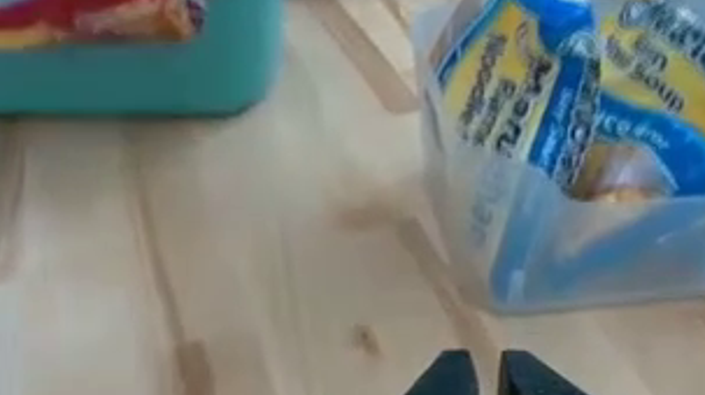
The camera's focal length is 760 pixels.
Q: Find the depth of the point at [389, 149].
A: Approx. 41.3 centimeters
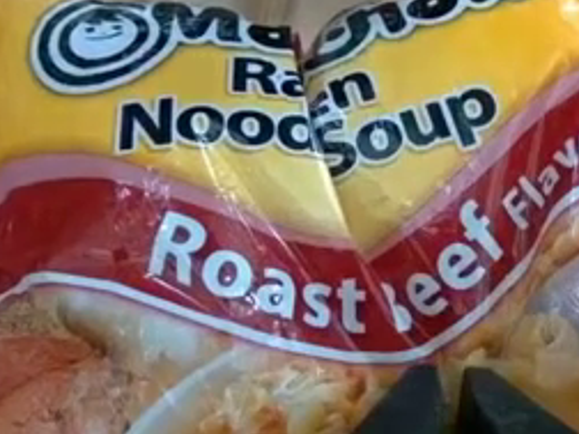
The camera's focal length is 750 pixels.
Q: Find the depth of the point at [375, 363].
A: Approx. 9.8 centimeters
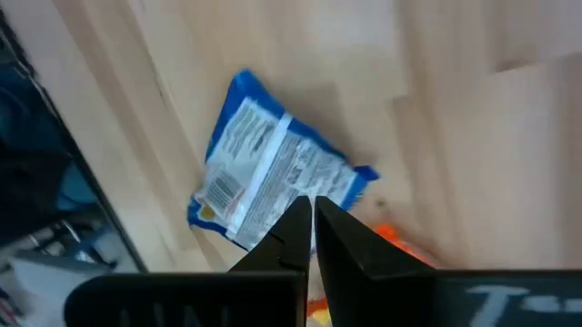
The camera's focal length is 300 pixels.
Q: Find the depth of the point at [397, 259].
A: Approx. 6.3 centimeters
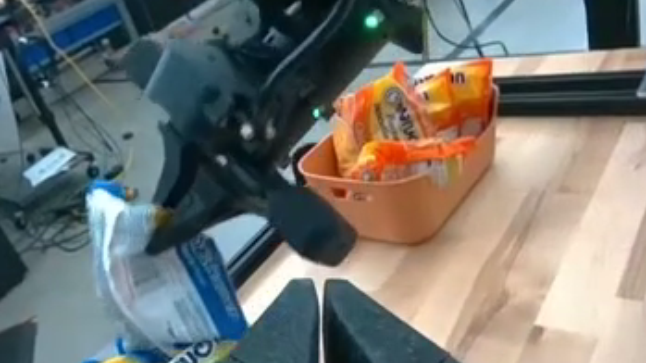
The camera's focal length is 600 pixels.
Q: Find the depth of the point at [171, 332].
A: Approx. 37.0 centimeters
